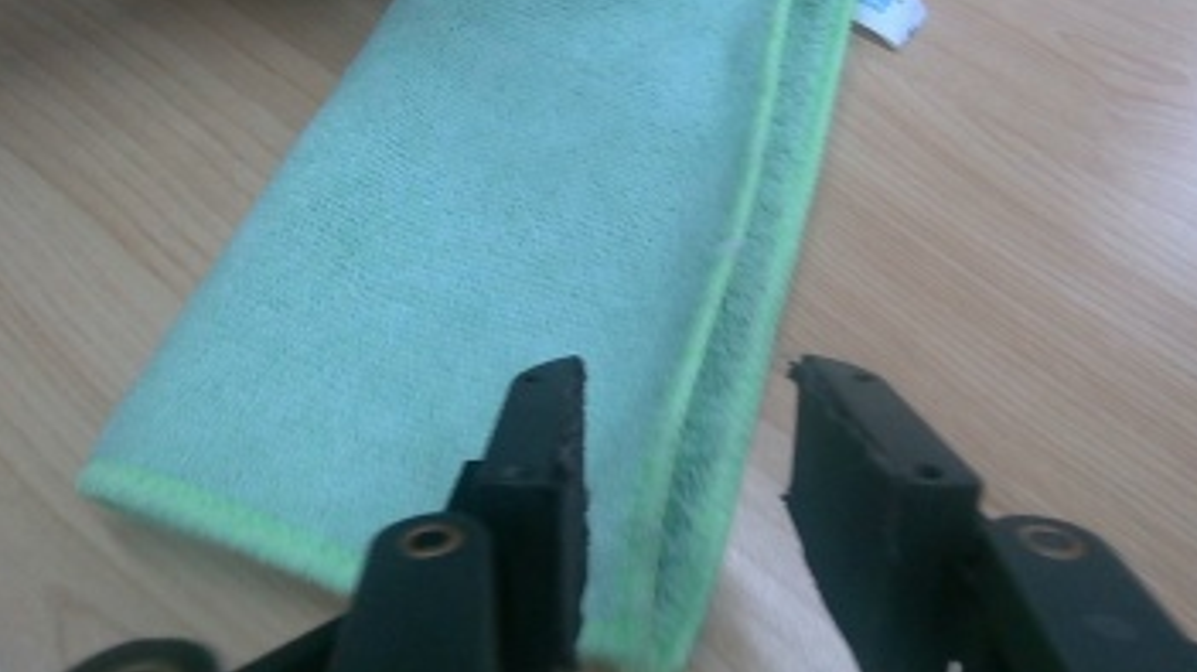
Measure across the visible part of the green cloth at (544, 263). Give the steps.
Actual size ≈ 13.4 cm
Endpoints: (273, 179), (771, 333)
Size in pixels = √((771 - 273)² + (333 - 179)²) = 521 px
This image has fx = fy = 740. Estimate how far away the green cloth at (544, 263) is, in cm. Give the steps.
Distance from the camera = focal length · actual size / size in pixels = 740 · 13.4 / 521 = 19.0 cm
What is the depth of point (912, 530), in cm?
7.4
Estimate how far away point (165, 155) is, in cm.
19.8
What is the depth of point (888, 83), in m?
0.210
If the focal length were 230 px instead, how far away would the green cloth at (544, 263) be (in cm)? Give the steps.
Distance from the camera = focal length · actual size / size in pixels = 230 · 13.4 / 521 = 5.9 cm
